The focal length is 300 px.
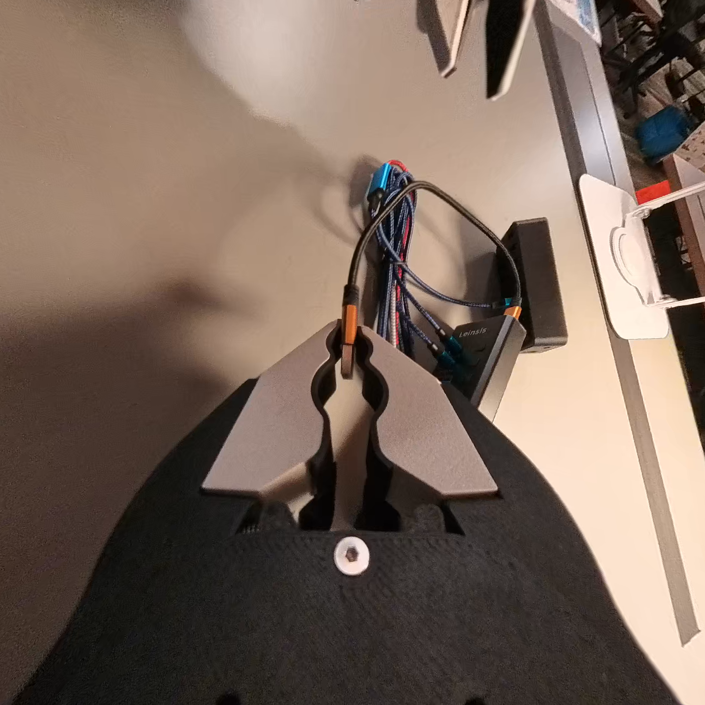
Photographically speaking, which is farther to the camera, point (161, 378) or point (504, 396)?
point (504, 396)

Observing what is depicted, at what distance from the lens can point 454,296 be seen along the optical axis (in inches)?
10.02

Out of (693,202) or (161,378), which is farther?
(693,202)

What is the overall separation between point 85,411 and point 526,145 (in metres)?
0.478

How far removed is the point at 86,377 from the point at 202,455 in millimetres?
110

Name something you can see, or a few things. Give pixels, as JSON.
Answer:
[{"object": "limp black cable", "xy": [438, 191]}]

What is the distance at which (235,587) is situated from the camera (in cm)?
4.7

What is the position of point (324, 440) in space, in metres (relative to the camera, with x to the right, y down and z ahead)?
(-0.007, 0.023, 0.076)

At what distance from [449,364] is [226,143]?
0.677ft

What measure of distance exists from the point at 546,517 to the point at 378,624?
4.1 cm

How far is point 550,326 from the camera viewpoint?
226mm

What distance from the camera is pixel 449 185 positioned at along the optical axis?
276mm

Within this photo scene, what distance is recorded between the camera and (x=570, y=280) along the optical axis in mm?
343

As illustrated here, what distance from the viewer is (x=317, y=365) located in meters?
0.103

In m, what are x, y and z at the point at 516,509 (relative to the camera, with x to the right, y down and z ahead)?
(0.035, 0.033, 0.062)

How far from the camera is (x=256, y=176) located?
0.192 m

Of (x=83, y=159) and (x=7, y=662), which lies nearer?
(x=7, y=662)

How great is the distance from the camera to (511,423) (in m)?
0.259
